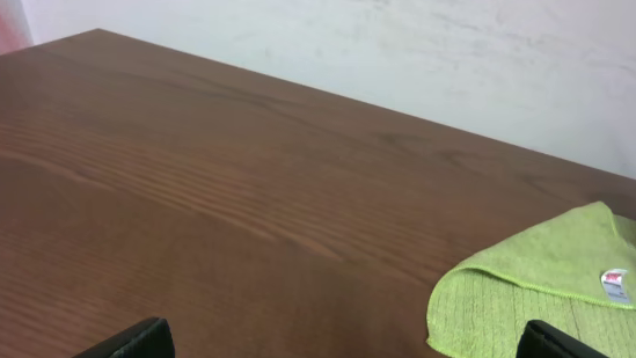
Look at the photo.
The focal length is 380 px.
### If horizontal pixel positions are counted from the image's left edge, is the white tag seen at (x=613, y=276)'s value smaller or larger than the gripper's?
larger

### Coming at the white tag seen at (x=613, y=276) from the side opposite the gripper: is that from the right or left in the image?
right

